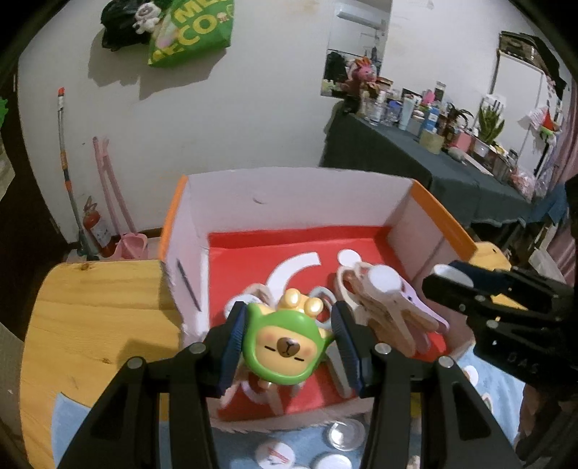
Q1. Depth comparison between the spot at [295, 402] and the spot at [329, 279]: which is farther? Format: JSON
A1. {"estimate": "spot at [329, 279]"}

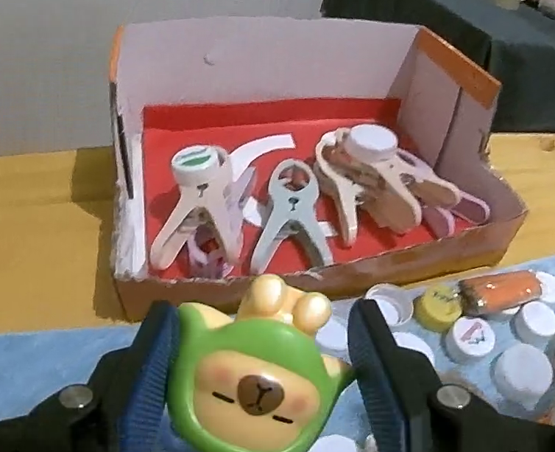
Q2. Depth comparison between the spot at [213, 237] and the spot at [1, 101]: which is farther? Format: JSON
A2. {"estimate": "spot at [1, 101]"}

